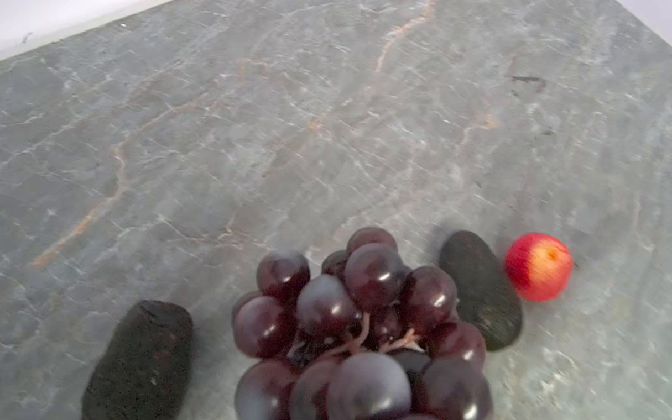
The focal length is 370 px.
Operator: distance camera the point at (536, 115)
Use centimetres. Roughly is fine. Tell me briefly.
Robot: That's 38 cm.
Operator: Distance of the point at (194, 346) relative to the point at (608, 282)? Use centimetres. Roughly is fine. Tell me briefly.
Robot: Close to 35 cm.
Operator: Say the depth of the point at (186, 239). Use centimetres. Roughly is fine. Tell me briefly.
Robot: The camera is 33 cm from the point at (186, 239).
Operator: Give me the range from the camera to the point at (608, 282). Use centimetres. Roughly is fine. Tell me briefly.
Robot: Somewhere near 30 cm.
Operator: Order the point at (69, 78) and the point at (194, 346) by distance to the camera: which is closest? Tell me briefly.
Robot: The point at (194, 346) is the nearer one.
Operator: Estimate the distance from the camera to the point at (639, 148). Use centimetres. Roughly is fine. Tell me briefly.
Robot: Roughly 36 cm.
